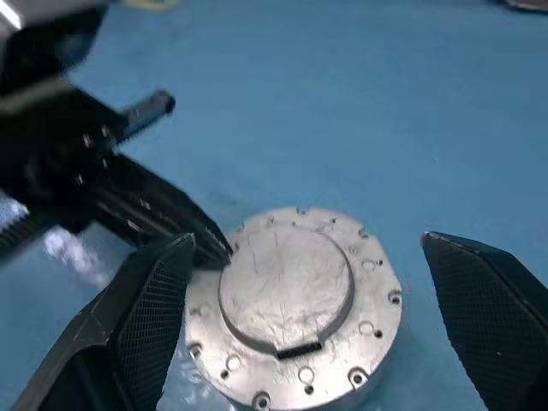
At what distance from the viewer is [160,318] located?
75mm

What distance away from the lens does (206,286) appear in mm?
144

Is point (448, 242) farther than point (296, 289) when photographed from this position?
No

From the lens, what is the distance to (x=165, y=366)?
79mm

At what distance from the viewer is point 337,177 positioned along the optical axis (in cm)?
24.1

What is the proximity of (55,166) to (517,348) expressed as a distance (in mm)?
147

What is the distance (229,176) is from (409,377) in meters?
0.17

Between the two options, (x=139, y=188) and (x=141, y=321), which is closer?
(x=141, y=321)

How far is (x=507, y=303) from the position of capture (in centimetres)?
6.6

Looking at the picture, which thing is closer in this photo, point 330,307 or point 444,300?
point 444,300

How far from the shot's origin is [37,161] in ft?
0.39

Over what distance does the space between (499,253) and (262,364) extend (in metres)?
0.09

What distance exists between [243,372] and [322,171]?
0.16m

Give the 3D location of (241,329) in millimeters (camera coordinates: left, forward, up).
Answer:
(10, 127, -46)

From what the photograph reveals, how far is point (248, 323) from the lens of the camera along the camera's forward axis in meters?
0.13

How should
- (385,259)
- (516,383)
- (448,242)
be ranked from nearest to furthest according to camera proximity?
(516,383)
(448,242)
(385,259)

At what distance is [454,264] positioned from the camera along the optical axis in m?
0.08

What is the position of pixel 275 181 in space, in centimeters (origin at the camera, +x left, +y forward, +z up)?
(-0.4, 24.6, 1.8)

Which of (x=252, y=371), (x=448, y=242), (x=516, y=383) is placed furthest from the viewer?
(x=252, y=371)

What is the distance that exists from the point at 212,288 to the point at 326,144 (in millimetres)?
163

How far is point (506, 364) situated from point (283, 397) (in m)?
0.07

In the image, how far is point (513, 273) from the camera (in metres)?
0.07

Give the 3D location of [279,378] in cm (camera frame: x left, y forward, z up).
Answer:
(-0.4, 12.1, -6.1)
